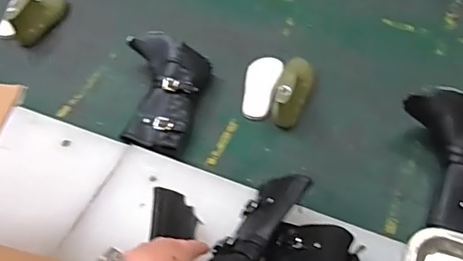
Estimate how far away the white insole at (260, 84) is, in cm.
83.3
